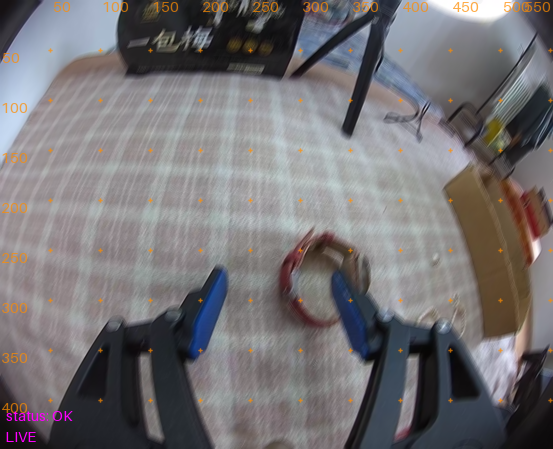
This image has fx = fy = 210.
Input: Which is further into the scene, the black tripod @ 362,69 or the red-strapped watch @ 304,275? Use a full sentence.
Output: Looking at the black tripod @ 362,69 and the red-strapped watch @ 304,275, the one further back is the black tripod.
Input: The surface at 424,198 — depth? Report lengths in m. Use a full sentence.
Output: The distance between the lens and the surface at 424,198 is 0.215 m.
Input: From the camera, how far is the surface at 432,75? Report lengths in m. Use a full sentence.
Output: The distance between the lens and the surface at 432,75 is 1.108 m.
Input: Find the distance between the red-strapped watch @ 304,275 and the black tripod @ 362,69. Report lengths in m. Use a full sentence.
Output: A straight line from the red-strapped watch @ 304,275 to the black tripod @ 362,69 would be 0.231 m long.
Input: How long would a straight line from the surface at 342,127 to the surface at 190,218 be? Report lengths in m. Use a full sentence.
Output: The segment joining the surface at 342,127 and the surface at 190,218 has a length of 0.198 m.
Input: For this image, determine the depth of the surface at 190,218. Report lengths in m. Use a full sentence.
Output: From where the picture was taken, the surface at 190,218 is about 0.134 m away.
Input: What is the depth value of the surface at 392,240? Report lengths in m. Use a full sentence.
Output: Relative to the camera, the surface at 392,240 sits at a depth of 0.171 m.
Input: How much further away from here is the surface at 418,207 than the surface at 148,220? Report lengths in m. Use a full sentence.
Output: Relative to the surface at 148,220, the surface at 418,207 is further back by 0.079 m.
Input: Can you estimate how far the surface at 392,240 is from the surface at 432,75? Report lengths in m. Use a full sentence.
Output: The surface at 392,240 lies at a distance from the surface at 432,75 of about 1.955 m.
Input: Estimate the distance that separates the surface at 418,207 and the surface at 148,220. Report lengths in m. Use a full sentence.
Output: The segment joining the surface at 418,207 and the surface at 148,220 has a length of 0.259 m.
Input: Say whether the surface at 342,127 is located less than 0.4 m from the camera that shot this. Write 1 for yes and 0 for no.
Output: 1
